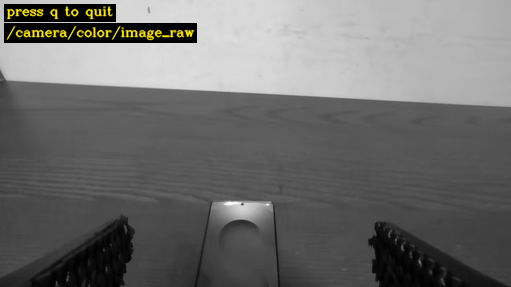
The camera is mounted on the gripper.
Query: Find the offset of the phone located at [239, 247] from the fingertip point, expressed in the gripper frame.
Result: 0.019 metres to the left; 0.146 metres down; 0.126 metres forward.
